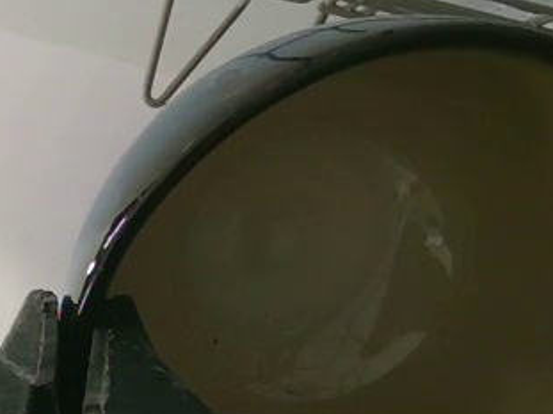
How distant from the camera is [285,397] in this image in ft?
0.575

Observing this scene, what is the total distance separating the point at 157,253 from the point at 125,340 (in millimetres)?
42

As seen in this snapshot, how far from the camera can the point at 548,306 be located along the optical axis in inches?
7.00

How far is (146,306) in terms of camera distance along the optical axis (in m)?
0.153

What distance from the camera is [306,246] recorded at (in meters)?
0.168

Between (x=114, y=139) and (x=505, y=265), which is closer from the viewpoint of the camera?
(x=505, y=265)

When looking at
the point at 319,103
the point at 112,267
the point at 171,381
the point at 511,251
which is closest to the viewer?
the point at 171,381

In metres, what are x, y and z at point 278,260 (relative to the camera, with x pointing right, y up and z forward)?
(0.000, -0.011, 0.167)

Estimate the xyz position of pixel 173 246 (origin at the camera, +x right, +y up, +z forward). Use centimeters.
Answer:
(-2.1, -0.8, 15.4)

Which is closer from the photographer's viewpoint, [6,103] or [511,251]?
[511,251]

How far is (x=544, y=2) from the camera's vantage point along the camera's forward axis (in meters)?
0.411

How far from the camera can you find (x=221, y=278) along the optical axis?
0.537 feet

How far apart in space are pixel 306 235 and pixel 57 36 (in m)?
0.676

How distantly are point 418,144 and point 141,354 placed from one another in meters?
0.080

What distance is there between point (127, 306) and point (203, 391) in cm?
4.4

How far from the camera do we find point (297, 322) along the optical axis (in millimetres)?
173

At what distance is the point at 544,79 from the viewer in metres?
0.148

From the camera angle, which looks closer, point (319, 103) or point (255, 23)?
point (319, 103)

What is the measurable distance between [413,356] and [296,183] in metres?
0.051

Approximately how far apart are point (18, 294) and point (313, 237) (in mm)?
688

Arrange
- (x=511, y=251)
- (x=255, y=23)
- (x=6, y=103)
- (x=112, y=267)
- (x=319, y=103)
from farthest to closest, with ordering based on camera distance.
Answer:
1. (x=6, y=103)
2. (x=255, y=23)
3. (x=511, y=251)
4. (x=319, y=103)
5. (x=112, y=267)

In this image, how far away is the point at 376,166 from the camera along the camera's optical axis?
165mm

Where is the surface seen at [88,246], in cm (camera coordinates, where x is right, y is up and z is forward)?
(-3.2, -0.7, 12.9)
